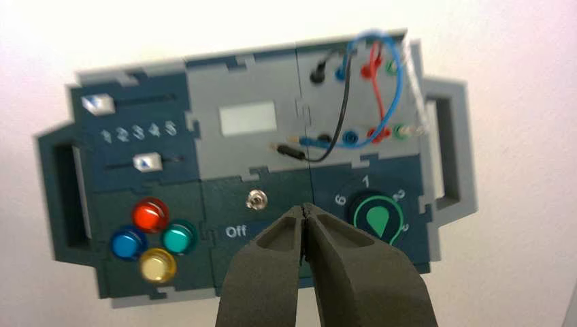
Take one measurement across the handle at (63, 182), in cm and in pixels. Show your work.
Physical span ≈ 12.2 cm
Edges: (56, 130), (74, 263)
Span in the image = √((74 - 56)² + (263 - 130)²) = 134 px
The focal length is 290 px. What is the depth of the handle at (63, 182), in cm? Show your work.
Distance from the camera = focal length × physical span / span in the image = 290 × 12.2 / 134 = 26.4 cm
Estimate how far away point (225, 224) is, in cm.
26.0
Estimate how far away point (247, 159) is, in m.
0.257
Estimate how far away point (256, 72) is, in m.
0.253
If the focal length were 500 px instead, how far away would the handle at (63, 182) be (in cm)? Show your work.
Distance from the camera = focal length × physical span / span in the image = 500 × 12.2 / 134 = 45.5 cm
